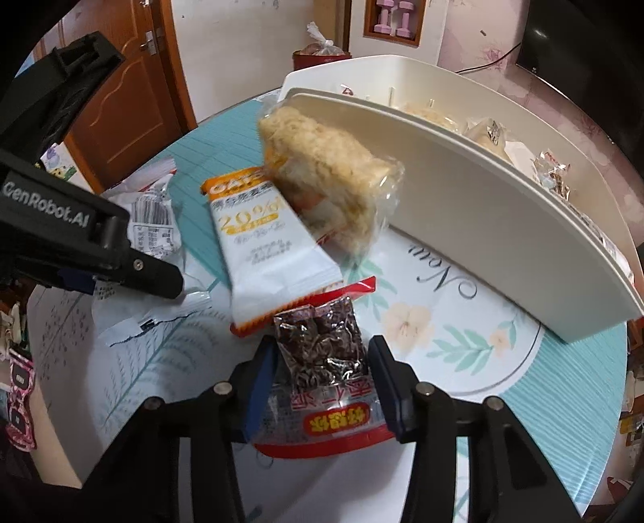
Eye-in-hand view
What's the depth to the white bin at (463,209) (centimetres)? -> Depth: 11.6 centimetres.
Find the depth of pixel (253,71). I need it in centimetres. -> It's roughly 147.1 centimetres from the lens.
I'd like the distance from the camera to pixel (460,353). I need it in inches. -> Around 5.2 inches.
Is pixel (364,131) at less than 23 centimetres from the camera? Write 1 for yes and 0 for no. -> 1
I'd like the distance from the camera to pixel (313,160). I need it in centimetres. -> Approximately 10.8 centimetres.
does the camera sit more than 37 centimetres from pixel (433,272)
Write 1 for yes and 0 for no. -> 0
